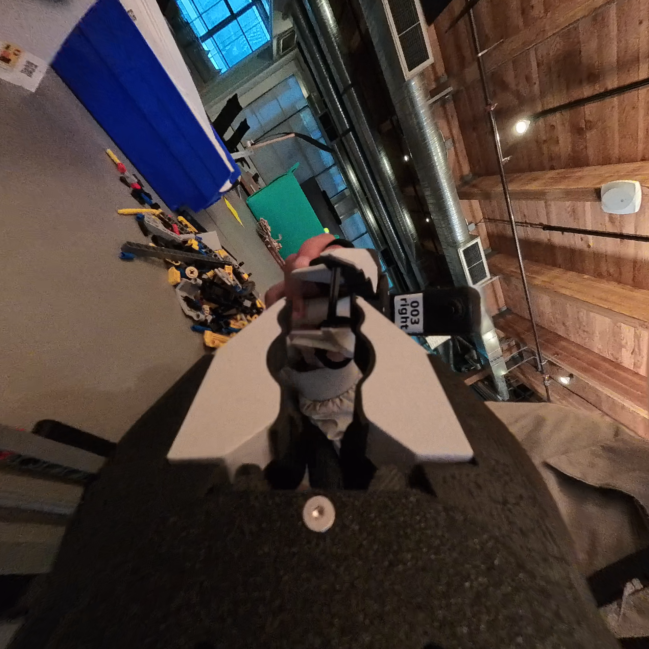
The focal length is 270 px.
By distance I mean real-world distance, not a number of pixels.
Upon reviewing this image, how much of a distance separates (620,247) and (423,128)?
2340 millimetres

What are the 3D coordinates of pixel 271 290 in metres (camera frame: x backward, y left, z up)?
(-0.255, 0.049, 0.032)

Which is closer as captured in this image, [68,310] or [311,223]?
[68,310]

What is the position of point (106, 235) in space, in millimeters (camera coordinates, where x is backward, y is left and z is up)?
(-228, 182, 75)

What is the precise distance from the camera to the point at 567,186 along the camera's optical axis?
97.59 inches

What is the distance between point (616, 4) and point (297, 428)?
10.868 feet

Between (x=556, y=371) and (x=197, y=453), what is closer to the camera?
(x=197, y=453)

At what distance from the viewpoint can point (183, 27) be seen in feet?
14.767

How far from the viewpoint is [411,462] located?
0.208 feet

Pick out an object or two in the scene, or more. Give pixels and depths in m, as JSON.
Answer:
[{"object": "blue bin", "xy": [140, 105], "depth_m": 0.321}, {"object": "axle", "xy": [337, 284], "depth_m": 0.156}]

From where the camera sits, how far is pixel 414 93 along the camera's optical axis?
2922 mm

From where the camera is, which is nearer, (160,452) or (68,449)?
(160,452)

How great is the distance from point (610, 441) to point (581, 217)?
355.1 centimetres

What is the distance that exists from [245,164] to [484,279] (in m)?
3.878

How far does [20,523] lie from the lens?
9.7 centimetres

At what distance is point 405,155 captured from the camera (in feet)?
14.763

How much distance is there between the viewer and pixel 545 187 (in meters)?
2.669

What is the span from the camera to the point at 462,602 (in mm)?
40
